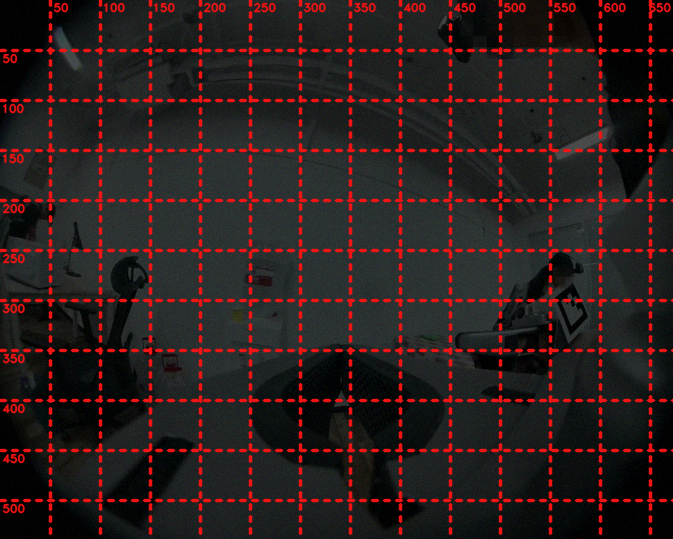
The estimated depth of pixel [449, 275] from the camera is 149cm.
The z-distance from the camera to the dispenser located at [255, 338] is 76cm.
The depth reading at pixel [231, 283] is 102cm.
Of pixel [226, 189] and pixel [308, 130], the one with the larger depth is pixel [308, 130].
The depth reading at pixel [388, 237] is 134cm.
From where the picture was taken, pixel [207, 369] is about 90cm away.
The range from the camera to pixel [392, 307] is 129cm.
